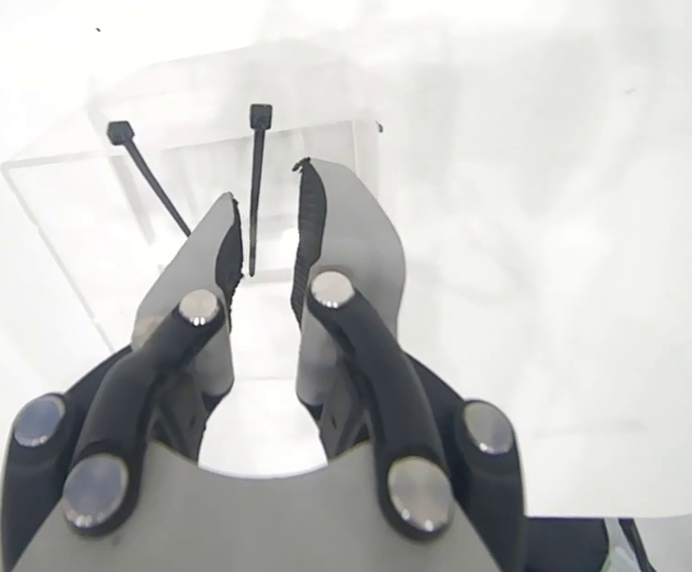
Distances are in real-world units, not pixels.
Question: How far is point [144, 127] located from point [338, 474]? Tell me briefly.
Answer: The distance is about 11.6 centimetres.

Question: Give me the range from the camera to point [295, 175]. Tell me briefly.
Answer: Somewhere near 14.0 centimetres.

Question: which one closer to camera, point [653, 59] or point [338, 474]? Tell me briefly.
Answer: Point [338, 474] is closest.

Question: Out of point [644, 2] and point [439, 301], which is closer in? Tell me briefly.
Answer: Point [644, 2] is closest.

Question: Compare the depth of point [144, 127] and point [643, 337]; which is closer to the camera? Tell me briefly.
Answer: Point [144, 127] is the nearer one.

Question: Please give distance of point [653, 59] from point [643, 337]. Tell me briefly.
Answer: Roughly 12.4 centimetres.

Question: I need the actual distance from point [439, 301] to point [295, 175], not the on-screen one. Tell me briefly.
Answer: approx 8.3 centimetres

